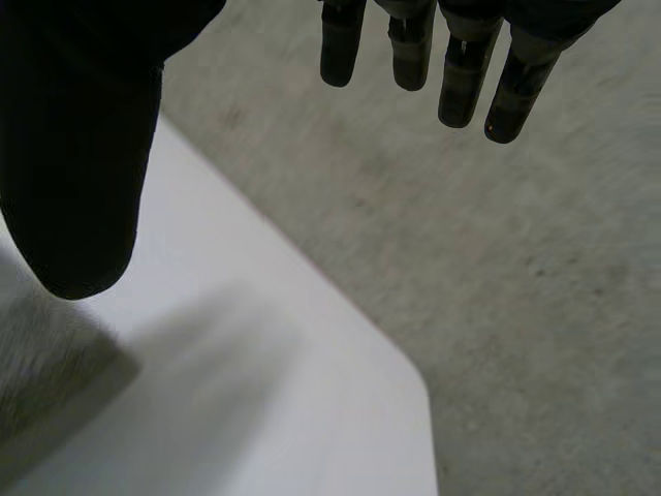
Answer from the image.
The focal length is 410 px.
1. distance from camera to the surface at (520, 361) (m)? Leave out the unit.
0.551
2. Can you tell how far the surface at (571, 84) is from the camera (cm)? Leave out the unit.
46.9
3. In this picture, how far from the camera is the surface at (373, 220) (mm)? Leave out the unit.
546
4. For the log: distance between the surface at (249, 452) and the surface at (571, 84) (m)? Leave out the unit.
0.508
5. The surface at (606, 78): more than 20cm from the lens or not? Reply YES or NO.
YES
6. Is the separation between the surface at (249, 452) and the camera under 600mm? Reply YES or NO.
YES
